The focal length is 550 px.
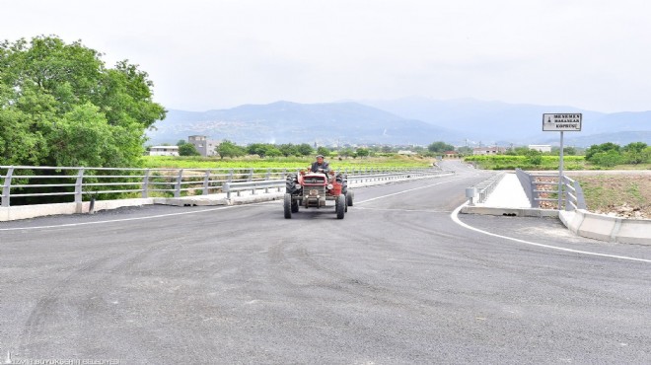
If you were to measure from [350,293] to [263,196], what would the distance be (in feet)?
56.3

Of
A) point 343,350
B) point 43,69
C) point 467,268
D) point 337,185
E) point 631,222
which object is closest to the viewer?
point 343,350

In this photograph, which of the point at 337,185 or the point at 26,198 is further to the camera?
the point at 26,198

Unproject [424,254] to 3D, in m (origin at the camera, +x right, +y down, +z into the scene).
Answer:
(1.76, 1.27, 9.77)

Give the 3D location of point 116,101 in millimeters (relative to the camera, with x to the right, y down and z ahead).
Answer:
(-16140, -6296, 42469)

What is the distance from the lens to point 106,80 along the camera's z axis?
140 feet

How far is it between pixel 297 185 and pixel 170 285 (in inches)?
416

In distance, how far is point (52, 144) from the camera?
29703mm

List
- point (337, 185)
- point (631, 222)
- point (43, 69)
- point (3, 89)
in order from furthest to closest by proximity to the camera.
1. point (43, 69)
2. point (3, 89)
3. point (337, 185)
4. point (631, 222)

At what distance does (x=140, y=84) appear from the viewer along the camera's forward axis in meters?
54.4

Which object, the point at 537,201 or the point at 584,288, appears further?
the point at 537,201

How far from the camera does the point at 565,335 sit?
203 inches

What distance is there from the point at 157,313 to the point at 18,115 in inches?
1008

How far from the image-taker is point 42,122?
1135 inches

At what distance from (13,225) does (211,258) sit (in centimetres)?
685

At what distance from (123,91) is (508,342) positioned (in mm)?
48355

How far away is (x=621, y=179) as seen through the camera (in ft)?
212

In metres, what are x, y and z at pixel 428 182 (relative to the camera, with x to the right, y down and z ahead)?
(10.79, -0.05, 57.47)

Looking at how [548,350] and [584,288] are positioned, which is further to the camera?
[584,288]

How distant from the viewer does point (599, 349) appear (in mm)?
4766

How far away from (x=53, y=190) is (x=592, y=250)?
29.7 metres

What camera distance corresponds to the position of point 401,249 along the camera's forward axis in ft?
34.0

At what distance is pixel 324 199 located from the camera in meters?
17.0
